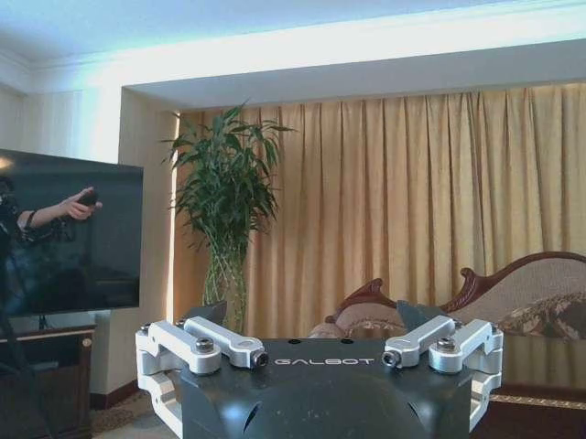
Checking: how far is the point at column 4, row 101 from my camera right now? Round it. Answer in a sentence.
The point at column 4, row 101 is at a depth of 9 ft.
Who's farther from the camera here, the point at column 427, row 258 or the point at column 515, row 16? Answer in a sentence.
Of the point at column 427, row 258 and the point at column 515, row 16, the one farther from the camera is the point at column 427, row 258.
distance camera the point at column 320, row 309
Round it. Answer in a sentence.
The point at column 320, row 309 lies at roughly 10 ft from the camera.
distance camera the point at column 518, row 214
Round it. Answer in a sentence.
The depth of the point at column 518, row 214 is 9 ft.
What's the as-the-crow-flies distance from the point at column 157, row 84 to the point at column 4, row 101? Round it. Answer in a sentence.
From the point at column 157, row 84 to the point at column 4, row 101 it is 4 ft.
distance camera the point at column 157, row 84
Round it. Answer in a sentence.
The point at column 157, row 84 sits 9 ft from the camera.
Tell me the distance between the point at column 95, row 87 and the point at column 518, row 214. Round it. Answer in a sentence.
Going straight from the point at column 95, row 87 to the point at column 518, row 214 covers 11 ft.
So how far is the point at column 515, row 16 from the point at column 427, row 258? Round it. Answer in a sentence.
The point at column 515, row 16 and the point at column 427, row 258 are 5 ft apart.
